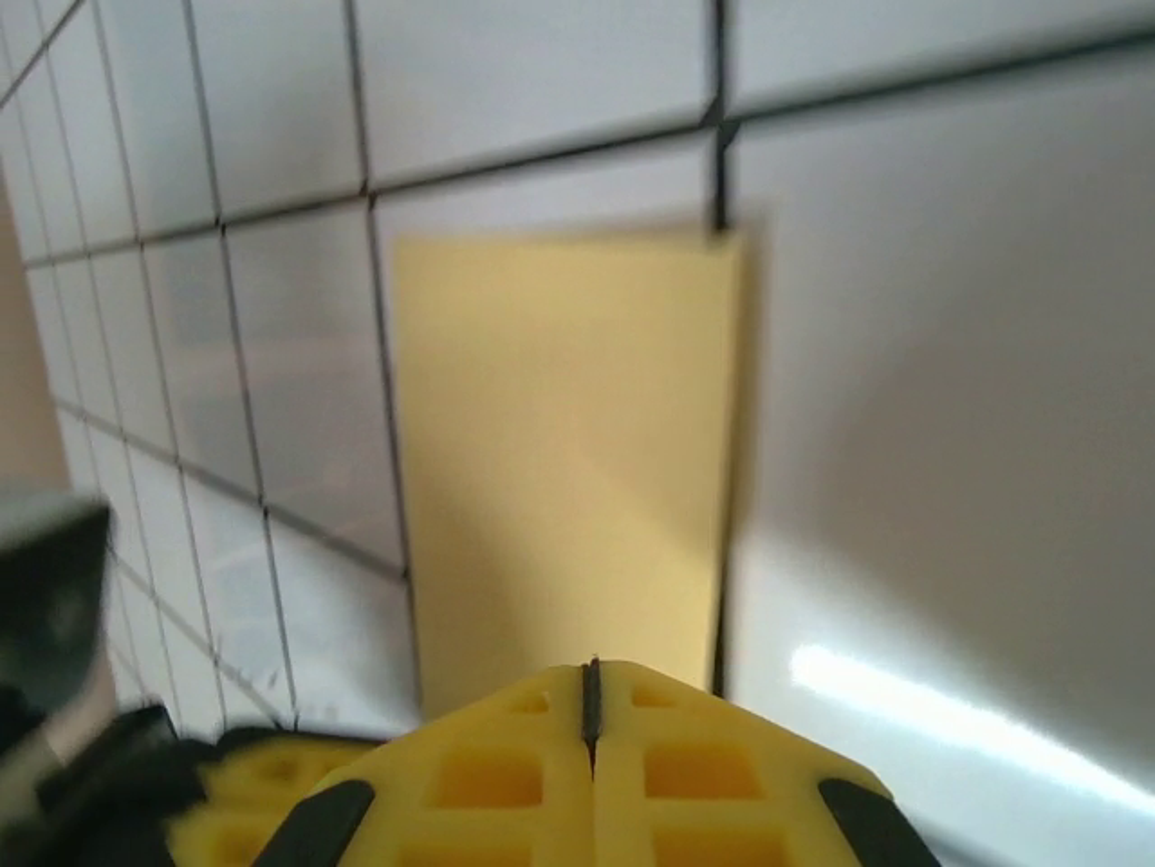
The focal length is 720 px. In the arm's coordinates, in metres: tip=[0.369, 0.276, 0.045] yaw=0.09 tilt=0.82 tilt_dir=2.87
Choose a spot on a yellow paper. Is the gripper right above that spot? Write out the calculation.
Yellow paper: pixel (567, 365)
Where the gripper would land: (742, 618)
Error right in the picture ~ -0.038 m
Error up in the picture ~ 0.040 m
Picture right, in the arm's axes = (cos(yaw), sin(yaw)) = (cos(0.09), sin(0.09)) = (0.996, 0.090)
Picture up, in the arm's axes = (-sin(yaw), cos(yaw)) = (-0.090, 0.996)
Move = error right * picture right + error up * picture up = -0.038 * (0.996, 0.090) + 0.040 * (-0.090, 0.996) = (-0.041, 0.036) m
Goal = tip + move = (0.369, 0.276) + (-0.041, 0.036) = (0.328, 0.312) m
Length of the move = sqrt((-0.041)**2 + 0.036**2) = 0.055 m
Lined up (within 0.02 m)? 0.055 >= 0.02, so no
